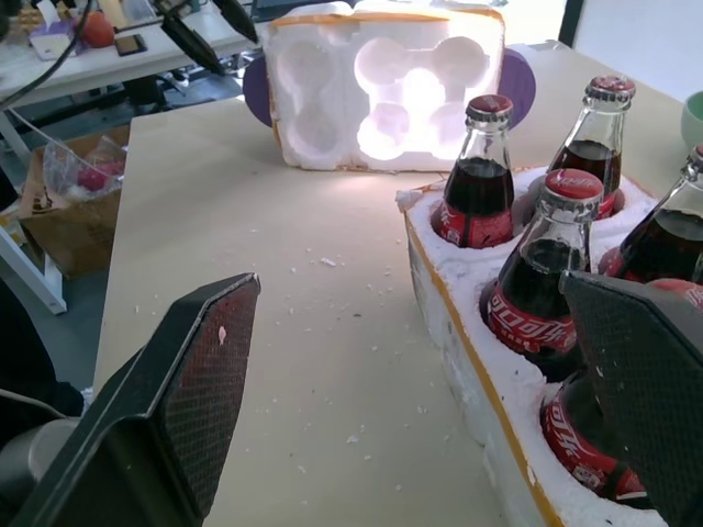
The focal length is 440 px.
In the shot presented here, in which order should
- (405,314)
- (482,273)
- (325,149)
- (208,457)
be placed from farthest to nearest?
(325,149), (405,314), (482,273), (208,457)

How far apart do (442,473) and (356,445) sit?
0.061m

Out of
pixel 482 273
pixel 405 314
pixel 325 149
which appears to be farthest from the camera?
pixel 325 149

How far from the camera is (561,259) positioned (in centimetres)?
21.4

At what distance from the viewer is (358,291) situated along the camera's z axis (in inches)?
16.13

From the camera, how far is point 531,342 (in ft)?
0.758

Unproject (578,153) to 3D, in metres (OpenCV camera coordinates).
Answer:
(0.156, -0.075, 0.291)

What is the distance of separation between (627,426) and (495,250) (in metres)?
0.215

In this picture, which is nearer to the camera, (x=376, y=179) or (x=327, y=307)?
(x=327, y=307)

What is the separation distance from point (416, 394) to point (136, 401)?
0.960 ft

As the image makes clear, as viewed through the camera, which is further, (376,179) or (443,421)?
(376,179)

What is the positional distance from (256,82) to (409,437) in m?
0.441

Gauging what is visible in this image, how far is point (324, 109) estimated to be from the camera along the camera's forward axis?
50.2 centimetres

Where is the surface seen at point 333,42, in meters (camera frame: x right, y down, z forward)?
(-0.015, -0.234, 0.454)

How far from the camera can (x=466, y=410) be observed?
0.927 feet

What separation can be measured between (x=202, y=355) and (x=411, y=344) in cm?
30.6

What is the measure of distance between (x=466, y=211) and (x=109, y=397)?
254 millimetres

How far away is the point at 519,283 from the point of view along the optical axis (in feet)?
0.743

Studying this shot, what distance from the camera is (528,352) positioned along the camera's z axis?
234mm

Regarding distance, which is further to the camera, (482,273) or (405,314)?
(405,314)

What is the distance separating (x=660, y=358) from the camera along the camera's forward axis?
0.067 metres

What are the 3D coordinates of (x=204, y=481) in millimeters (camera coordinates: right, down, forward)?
(-22, 34, 68)

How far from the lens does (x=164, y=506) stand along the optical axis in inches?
2.43
